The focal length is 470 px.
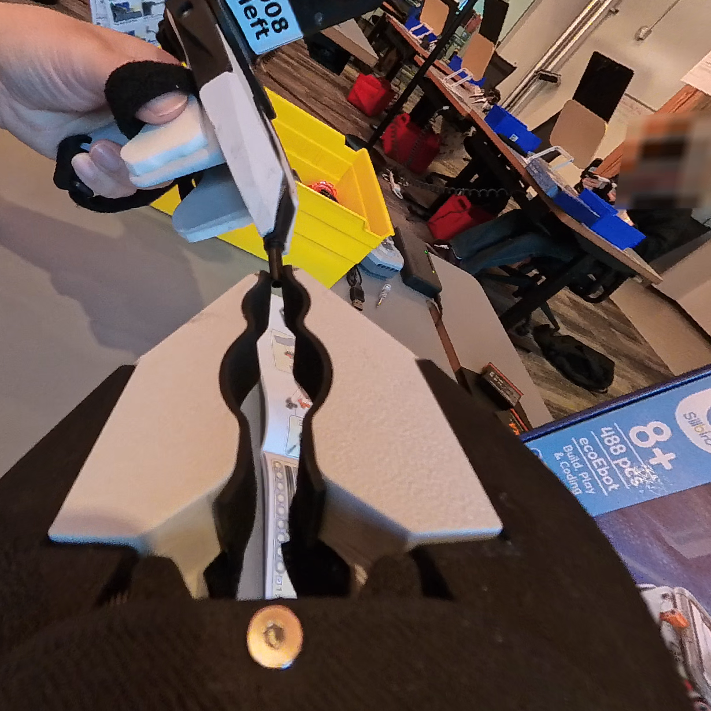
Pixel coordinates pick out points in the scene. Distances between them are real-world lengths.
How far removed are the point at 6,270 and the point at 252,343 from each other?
291 mm

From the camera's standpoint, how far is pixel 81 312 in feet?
1.00

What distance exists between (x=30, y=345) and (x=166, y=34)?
20.0 centimetres

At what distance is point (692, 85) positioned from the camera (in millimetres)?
3020

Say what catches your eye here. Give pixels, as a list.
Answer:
- pin (273,259)

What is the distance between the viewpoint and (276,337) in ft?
1.38

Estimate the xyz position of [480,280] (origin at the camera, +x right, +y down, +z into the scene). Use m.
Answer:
(0.754, -0.515, 3.087)

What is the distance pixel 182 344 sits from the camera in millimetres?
96

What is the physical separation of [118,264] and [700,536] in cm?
42.5

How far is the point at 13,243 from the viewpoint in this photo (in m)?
0.30

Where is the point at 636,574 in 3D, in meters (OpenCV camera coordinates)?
(0.155, 0.121, 0.310)

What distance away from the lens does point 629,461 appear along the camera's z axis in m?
0.34

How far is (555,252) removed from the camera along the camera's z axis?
2.54 meters

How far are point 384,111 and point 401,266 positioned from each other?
454.6 centimetres

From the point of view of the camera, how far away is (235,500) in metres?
0.07
